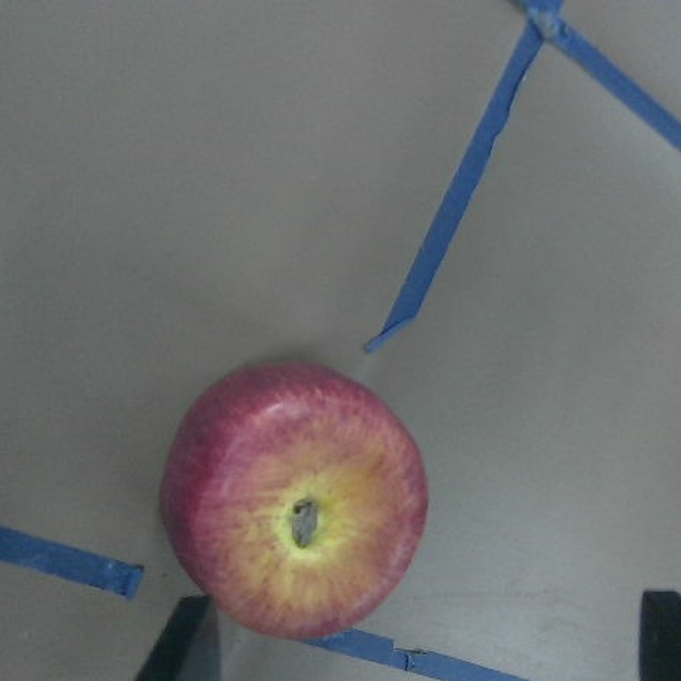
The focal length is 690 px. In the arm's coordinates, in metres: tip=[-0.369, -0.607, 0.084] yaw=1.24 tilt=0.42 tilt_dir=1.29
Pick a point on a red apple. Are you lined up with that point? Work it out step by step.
Red apple: at (295, 483)
Going straight down, the gripper lands at: (335, 531)
Offset right in the image ≈ -0.012 m
Offset up in the image ≈ 0.017 m
Image right, in the arm's axes = (cos(yaw), sin(yaw)) = (cos(1.24), sin(1.24)) = (0.325, 0.946)
Image up, in the arm's axes = (-sin(yaw), cos(yaw)) = (-0.946, 0.325)
Move = offset right × image right + offset up × image up = -0.012 × (0.325, 0.946) + 0.017 × (-0.946, 0.325) = (-0.020, -0.006) m
Goal = tip + move = (-0.369, -0.607) + (-0.020, -0.006) = (-0.389, -0.613) m
Length of the move = √((-0.020)² + (-0.006)²) = 0.021 m
Lined up (within 0.02 m)? 0.021 ≥ 0.02, so no
